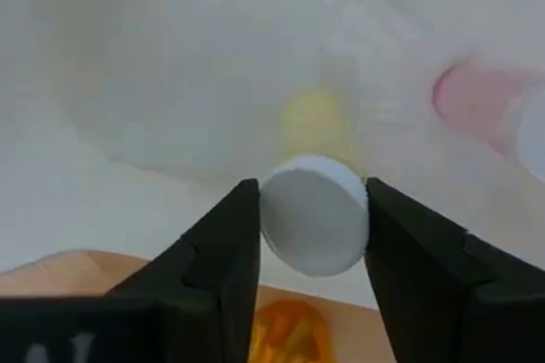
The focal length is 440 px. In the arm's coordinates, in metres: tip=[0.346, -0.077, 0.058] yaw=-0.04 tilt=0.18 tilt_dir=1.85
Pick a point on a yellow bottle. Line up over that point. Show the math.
Yellow bottle: pixel (313, 176)
Where the gripper would land: (313, 201)
Gap right in the image ≈ -0.001 m
Gap up in the image ≈ 0.011 m
Image right, in the arm's axes = (cos(yaw), sin(yaw)) = (cos(-0.04), sin(-0.04)) = (0.999, -0.040)
Image up, in the arm's axes = (-sin(yaw), cos(yaw)) = (0.040, 0.999)
Move = gap right * image right + gap up * image up = -0.001 * (0.999, -0.040) + 0.011 * (0.040, 0.999) = (-0.001, 0.011) m
New position = tip + move = (0.346, -0.077) + (-0.001, 0.011) = (0.345, -0.066) m
Distance to move = sqrt((-0.001)^2 + 0.011^2) = 0.011 m
Lined up to begin with (within 0.02 m)? 0.011 < 0.02, so yes
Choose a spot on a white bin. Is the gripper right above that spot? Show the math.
White bin: pixel (30, 176)
Where the gripper would land: (313, 201)
Gap right in the image ≈ -0.090 m
Gap up in the image ≈ -0.004 m
Image right, in the arm's axes = (cos(yaw), sin(yaw)) = (cos(-0.04), sin(-0.04)) = (0.999, -0.040)
Image up, in the arm's axes = (-sin(yaw), cos(yaw)) = (0.040, 0.999)
Move = gap right * image right + gap up * image up = -0.090 * (0.999, -0.040) + (-0.004) * (0.040, 0.999) = (-0.090, 0.000) m
New position = tip + move = (0.346, -0.077) + (-0.090, 0.000) = (0.256, -0.077) m
Distance to move = sqrt((-0.090)^2 + 0.000^2) = 0.090 m
Lined up (within 0.02 m)? 0.090 >= 0.02, so no
